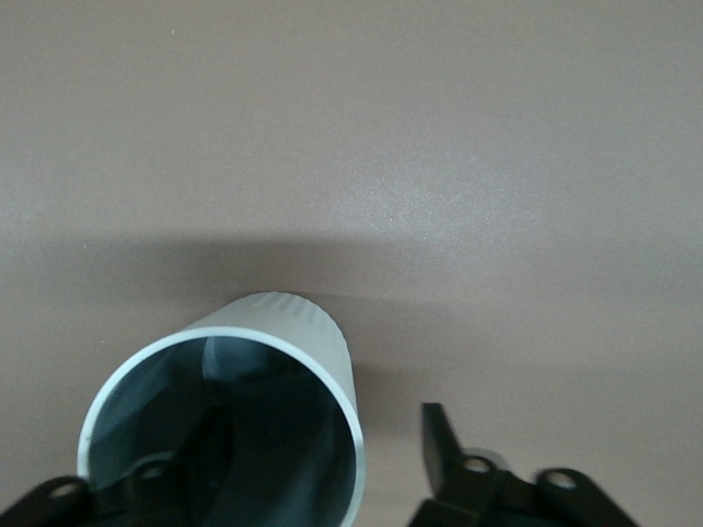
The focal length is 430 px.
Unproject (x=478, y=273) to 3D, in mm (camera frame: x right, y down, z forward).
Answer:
(63, 4, 215)

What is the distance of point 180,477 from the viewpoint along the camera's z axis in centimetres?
11.4

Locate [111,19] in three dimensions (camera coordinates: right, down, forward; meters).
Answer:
(-0.117, -0.119, 0.203)

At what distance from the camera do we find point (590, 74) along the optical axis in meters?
0.208

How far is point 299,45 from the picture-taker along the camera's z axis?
20.5 cm

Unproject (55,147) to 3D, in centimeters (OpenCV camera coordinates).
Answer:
(-14.7, -5.8, 20.7)

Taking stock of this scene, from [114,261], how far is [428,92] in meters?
0.177

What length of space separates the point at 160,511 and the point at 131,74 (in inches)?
7.78

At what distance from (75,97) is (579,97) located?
24.8 cm

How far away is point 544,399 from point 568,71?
0.545 feet

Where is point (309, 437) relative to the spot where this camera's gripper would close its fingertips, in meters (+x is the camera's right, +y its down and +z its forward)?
(-0.012, 0.027, 0.050)

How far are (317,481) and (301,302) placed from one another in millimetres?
77

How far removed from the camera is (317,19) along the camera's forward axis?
0.204 metres

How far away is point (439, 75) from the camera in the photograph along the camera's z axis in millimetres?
207

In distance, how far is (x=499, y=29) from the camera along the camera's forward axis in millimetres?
206

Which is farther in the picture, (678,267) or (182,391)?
(678,267)

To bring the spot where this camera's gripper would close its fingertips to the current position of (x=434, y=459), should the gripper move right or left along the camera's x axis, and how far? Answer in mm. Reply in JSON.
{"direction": "right", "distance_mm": 35}

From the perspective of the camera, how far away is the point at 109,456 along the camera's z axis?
135 mm

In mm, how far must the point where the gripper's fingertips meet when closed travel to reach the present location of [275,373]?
60

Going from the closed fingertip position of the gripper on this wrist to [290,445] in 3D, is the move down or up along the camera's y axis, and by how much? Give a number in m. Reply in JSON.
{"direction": "down", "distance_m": 0.031}

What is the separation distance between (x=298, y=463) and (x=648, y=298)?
0.637 feet

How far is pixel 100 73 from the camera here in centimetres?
20.5

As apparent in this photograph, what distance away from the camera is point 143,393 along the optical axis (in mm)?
156

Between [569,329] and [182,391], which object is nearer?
[182,391]
